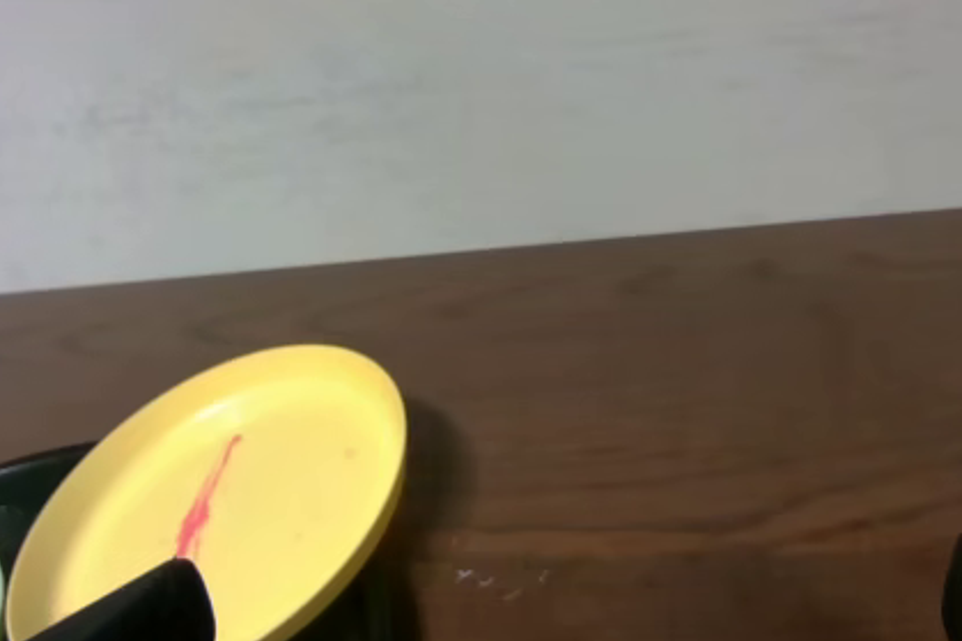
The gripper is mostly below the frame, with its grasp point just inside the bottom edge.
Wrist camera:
If I wanted my jaws lined up with the yellow plate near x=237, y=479, how far would I slide sideways, in centimeters? Left: 15.6 cm
What is the forward (approach-axis) distance from the jaw tips to the yellow plate, in centimeters? Approx. 22.6 cm
